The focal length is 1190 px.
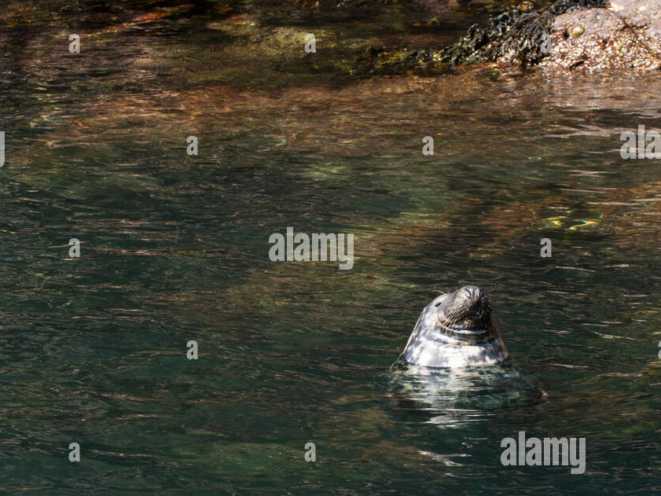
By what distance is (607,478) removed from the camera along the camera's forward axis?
17.1 ft

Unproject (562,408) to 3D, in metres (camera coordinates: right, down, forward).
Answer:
(1.16, 0.81, 5.95)

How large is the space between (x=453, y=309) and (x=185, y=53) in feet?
31.0

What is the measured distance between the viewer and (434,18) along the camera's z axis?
16.2 m

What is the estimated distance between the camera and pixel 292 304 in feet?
24.3

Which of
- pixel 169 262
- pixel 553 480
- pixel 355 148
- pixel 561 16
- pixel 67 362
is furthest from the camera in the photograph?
pixel 561 16

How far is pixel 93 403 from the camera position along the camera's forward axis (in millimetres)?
6021

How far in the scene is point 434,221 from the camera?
29.5 ft

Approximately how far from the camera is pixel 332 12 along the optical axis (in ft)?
55.6

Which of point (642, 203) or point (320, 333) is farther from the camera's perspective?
point (642, 203)

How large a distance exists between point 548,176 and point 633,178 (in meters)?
0.69

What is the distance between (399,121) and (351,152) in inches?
47.4

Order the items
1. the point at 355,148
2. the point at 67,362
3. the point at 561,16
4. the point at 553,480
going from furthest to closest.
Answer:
the point at 561,16 > the point at 355,148 > the point at 67,362 > the point at 553,480

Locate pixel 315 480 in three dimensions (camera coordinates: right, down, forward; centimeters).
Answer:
(-7, 104, 525)

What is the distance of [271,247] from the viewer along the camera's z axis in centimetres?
844

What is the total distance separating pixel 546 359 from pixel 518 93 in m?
6.70

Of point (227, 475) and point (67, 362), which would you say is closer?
point (227, 475)

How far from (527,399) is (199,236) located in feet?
11.0

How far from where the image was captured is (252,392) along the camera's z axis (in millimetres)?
6184

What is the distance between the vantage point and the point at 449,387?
6237mm

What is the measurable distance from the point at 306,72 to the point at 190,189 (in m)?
4.57

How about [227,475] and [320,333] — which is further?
[320,333]

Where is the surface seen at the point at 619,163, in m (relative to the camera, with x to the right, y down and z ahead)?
(2.51, -0.73, 10.35)
